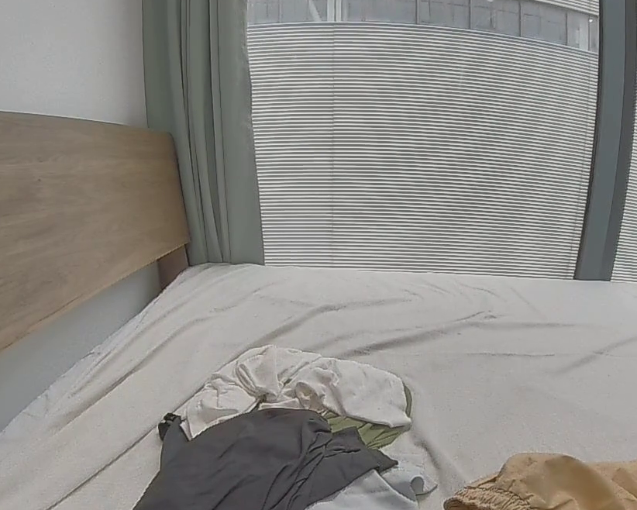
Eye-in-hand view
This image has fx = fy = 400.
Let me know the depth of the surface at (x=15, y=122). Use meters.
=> I'd say 0.625 m.
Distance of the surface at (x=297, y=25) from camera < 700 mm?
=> no
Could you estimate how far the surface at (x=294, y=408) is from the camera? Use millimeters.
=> Estimated at 540 mm.
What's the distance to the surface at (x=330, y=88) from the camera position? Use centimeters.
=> Close to 144.2 cm.
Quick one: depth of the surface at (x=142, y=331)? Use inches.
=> Roughly 33.7 in.
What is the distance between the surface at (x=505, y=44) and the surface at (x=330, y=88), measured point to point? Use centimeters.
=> About 67.7 cm, straight-line.
